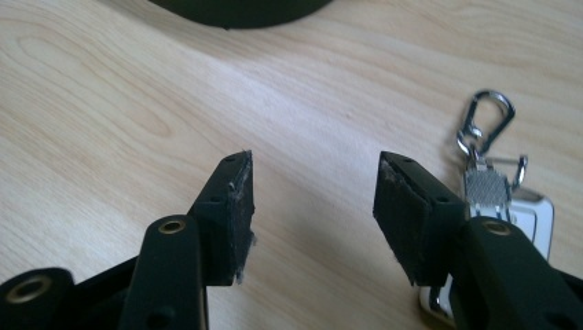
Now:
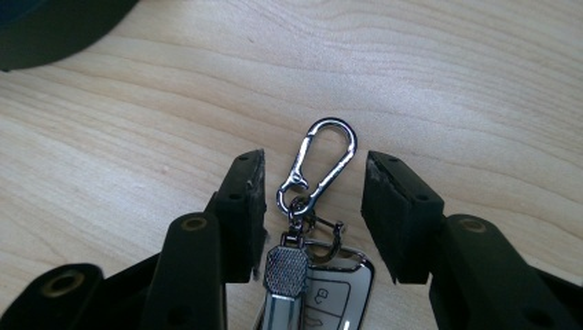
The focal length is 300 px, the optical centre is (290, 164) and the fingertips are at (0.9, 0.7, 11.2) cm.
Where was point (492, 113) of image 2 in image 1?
out of view
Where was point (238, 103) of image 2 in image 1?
[411, 74]
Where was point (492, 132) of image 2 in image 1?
out of view
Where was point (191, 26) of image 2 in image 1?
[374, 19]
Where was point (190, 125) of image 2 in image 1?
[372, 84]
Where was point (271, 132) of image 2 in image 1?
[438, 97]
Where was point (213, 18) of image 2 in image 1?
[391, 15]
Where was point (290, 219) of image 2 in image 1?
[474, 156]
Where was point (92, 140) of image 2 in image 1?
[289, 85]
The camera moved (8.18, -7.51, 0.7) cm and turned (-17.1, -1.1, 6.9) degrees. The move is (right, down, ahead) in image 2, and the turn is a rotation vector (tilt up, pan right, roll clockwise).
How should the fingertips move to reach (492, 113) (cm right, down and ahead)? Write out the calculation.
Match in image 1: out of view, so can't triangulate
Estimated depth ≈ 12.9 cm
Right of the camera = (x - centre x) * depth / focal length = (492 - 290) * 12.9 / 300 = 8.7 cm
Down from the camera = (y - centre y) * depth / focal length = (113 - 164) * 12.9 / 300 = -2.2 cm
Offset = (right, down, depth) - fingertips = (8.7, -2.2, 12.9) - (0.9, 0.7, 11.2) = (7.8, -2.9, 1.7) cm
Between the fingers? no
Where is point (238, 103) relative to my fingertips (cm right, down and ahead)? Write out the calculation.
Match in image 1: (411, 74)
Lens distortion: small
With the camera's turn undone = (411, 74) rotated by (17.1, 1.1, -6.9) degrees = (418, -56)
Parallax in x = 418 - 238 = 180 px
Pixels from centre = 418 - 290 = 128 px
Depth = (focal length * move right - pixels from centre * move ahead) / parallax = (300 * 8.18 - 128 * 0.7) / 180 = (2454 - 89.6) / 180 = 2364.4 / 180 = 13.1 cm
Right of the camera = (x - centre x) * depth / focal length = (238 - 290) * 13.1 / 300 = -2.3 cm
Down from the camera = (y - centre y) * depth / focal length = (103 - 164) * 13.1 / 300 = -2.7 cm
Offset = (right, down, depth) - fingertips = (-2.3, -2.7, 13.1) - (0.9, 0.7, 11.2) = (-3.2, -3.4, 1.9) cm
Between the fingers? no
